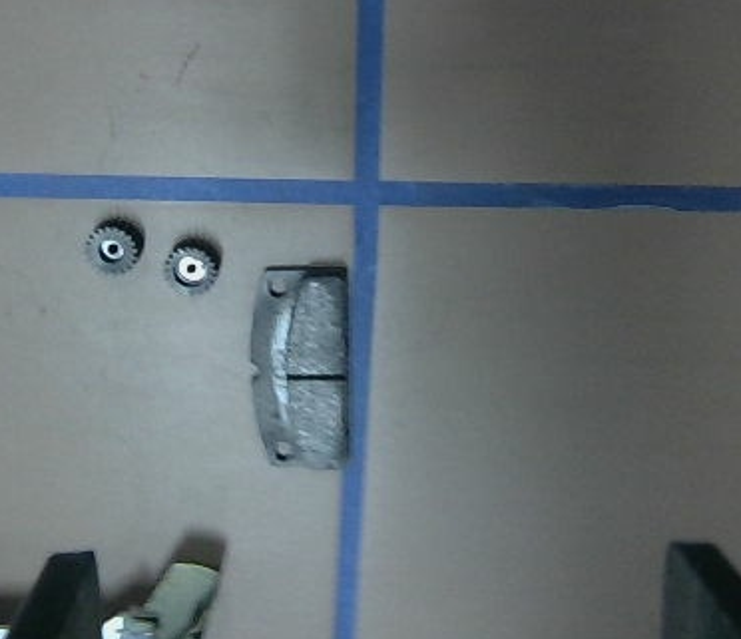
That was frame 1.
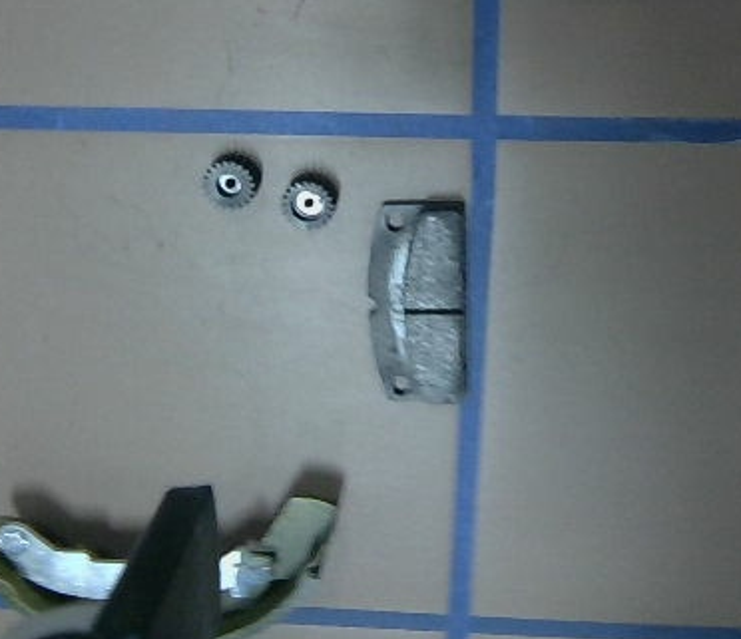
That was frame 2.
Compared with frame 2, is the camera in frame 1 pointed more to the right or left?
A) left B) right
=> B
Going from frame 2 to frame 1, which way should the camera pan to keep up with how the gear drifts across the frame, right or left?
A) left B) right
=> A
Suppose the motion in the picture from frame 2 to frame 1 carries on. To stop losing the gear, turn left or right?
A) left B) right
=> A
